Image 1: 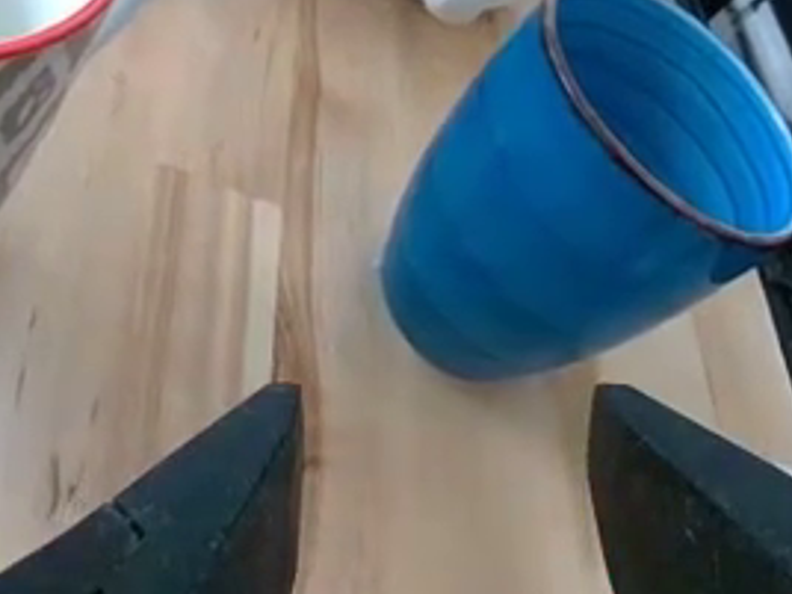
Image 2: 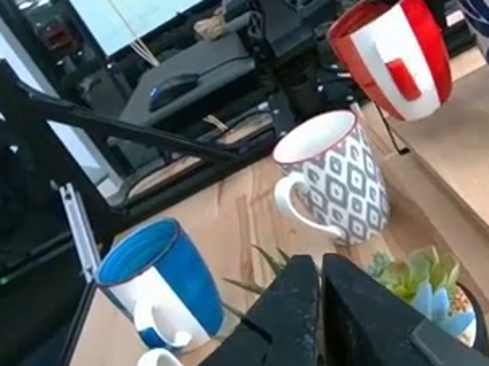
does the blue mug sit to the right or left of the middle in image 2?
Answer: left
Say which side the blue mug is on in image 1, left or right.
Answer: right
